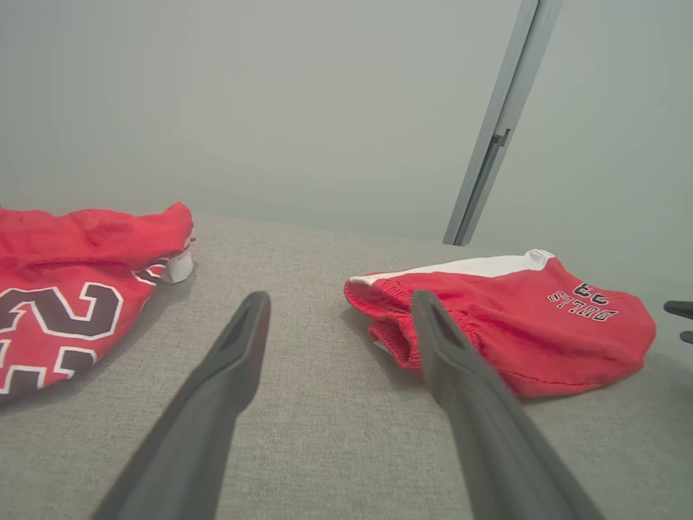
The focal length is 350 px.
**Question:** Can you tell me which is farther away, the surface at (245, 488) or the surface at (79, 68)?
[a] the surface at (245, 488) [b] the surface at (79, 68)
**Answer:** b

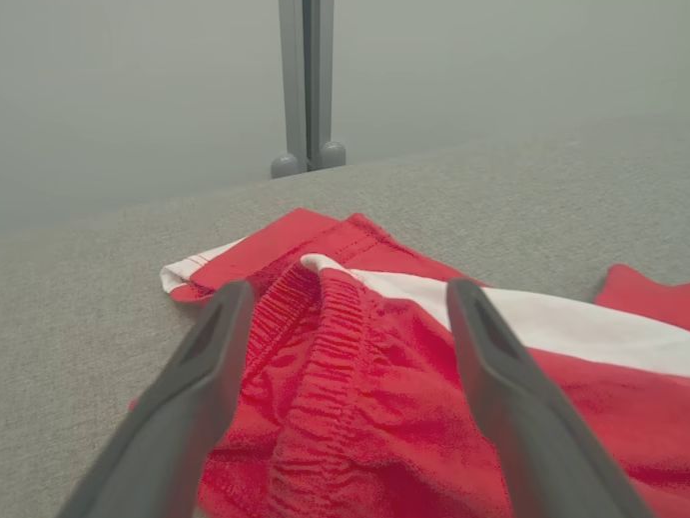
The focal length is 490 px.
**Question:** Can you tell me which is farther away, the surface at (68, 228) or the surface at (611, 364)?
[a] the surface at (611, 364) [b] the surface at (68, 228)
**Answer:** b

